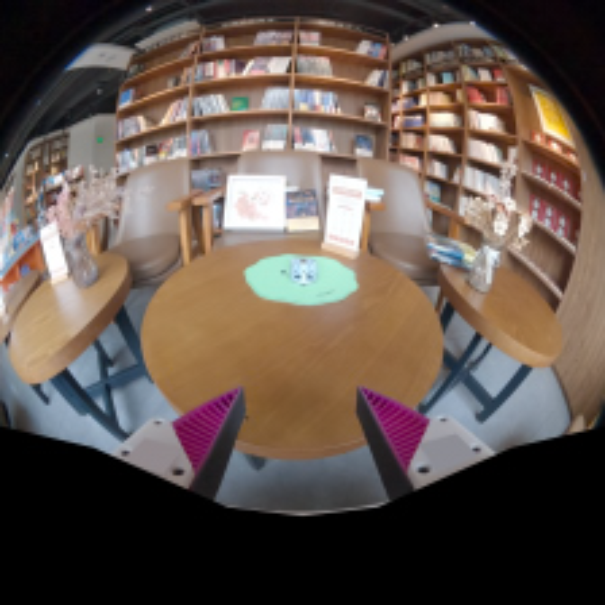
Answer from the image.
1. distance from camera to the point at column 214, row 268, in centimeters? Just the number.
54.6
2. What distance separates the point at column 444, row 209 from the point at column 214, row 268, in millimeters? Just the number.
1424
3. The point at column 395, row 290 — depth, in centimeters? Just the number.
51.3
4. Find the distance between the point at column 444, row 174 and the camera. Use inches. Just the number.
90.7
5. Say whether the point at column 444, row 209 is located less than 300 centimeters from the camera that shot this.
yes
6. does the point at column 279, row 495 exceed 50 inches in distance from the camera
no
